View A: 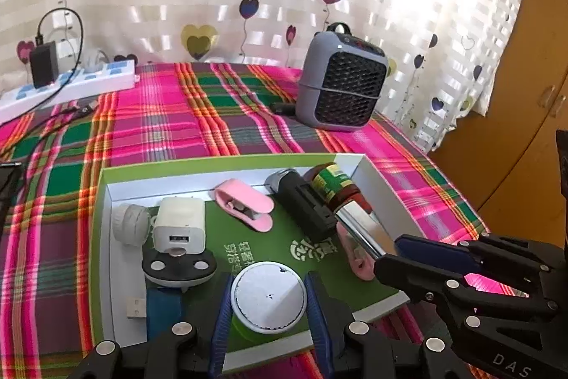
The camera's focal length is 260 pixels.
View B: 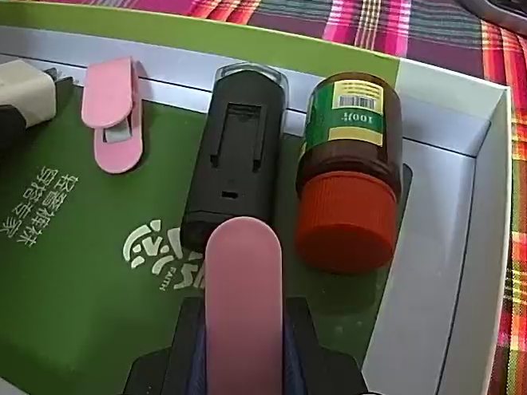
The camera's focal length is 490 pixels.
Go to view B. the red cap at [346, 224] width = 26 mm
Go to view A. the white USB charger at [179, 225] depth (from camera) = 150 mm
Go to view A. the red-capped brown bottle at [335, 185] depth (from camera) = 213 mm
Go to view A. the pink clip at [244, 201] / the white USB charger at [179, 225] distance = 52 mm
